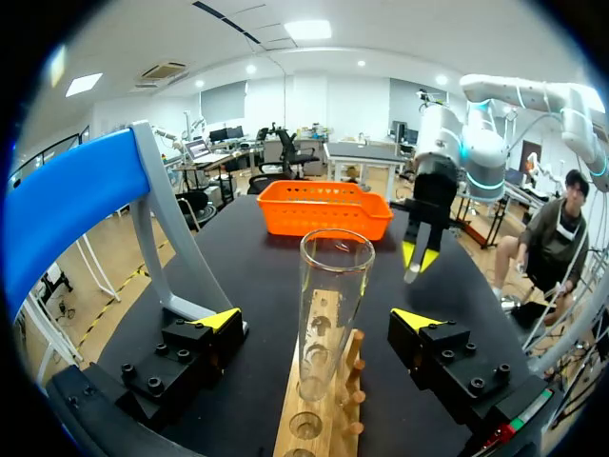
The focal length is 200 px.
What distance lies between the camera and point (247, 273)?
0.347 metres

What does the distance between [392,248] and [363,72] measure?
17.255 ft

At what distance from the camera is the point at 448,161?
272 mm

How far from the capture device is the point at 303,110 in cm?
427.9

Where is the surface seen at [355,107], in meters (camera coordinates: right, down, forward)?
(1.020, -3.251, 4.193)

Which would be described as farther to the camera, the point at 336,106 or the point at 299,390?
the point at 336,106

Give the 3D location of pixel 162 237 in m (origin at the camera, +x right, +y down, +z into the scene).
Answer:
(-1.802, -0.004, 1.901)

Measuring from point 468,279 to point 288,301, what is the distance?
0.360m

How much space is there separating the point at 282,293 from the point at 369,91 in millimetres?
5387

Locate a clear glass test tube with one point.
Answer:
(327, 315)

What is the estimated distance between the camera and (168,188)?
5.79 inches

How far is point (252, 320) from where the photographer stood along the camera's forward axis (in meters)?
0.262

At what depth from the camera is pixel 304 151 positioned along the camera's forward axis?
3465 millimetres

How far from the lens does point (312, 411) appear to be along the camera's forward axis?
0.148 metres

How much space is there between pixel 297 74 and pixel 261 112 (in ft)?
4.675

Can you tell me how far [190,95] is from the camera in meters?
3.970

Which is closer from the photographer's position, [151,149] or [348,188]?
[151,149]

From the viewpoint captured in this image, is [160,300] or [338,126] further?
[338,126]
